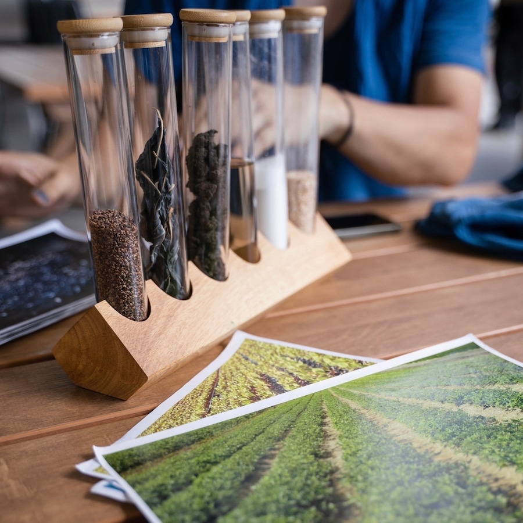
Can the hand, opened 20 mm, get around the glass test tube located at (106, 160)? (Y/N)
N
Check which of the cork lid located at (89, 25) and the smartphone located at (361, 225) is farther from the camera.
The smartphone, I'd say.
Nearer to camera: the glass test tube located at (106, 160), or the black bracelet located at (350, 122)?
The closer one is the glass test tube.
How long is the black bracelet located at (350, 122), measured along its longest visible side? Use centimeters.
It measures roughly 6.4 cm.
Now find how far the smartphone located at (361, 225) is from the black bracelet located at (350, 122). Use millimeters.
It comes to 143 mm.
